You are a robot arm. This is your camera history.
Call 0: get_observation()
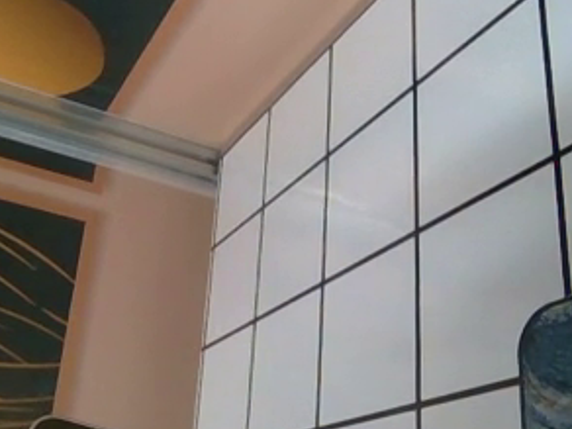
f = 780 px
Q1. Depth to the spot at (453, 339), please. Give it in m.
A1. 0.400

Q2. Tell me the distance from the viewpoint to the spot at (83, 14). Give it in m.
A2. 0.661

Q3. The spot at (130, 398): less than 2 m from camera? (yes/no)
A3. yes

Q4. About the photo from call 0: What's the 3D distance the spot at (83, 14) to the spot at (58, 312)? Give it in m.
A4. 0.277

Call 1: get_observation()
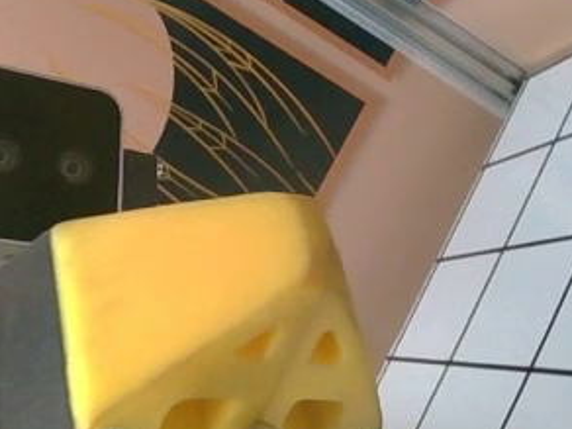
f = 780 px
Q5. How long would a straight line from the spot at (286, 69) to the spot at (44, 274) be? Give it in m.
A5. 0.707

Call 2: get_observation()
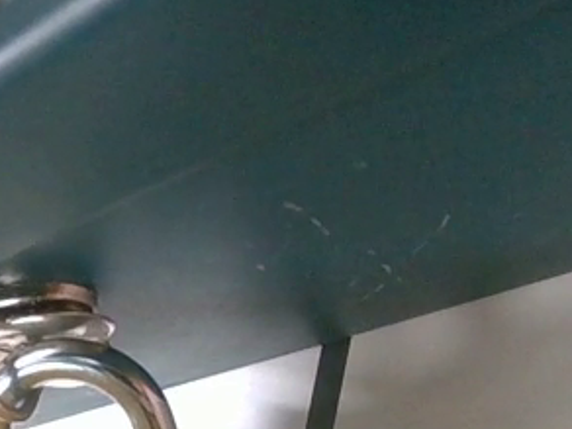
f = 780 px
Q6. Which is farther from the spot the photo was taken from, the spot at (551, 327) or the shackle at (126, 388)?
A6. spot at (551, 327)

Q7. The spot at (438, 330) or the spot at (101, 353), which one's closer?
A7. spot at (101, 353)

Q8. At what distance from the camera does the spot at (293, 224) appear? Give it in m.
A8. 0.063

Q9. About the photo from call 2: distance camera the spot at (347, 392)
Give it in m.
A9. 0.100

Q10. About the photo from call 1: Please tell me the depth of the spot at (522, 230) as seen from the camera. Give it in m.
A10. 0.617

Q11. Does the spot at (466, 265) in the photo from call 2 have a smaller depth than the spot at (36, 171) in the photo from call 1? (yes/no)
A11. yes

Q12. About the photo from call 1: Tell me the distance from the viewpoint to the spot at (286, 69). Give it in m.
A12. 0.799

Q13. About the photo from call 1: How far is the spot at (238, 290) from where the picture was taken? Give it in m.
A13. 0.098

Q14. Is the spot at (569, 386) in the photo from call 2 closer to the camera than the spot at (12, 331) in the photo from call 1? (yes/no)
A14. yes

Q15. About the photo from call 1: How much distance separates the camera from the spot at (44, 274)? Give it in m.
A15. 0.110

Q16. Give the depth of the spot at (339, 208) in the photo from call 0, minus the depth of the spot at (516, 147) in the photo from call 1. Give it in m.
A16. -0.176

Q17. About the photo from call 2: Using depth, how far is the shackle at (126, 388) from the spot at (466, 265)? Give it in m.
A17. 0.037

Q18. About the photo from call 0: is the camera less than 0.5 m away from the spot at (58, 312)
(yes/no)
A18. no

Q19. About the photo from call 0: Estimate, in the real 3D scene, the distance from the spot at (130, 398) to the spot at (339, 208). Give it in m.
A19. 0.318

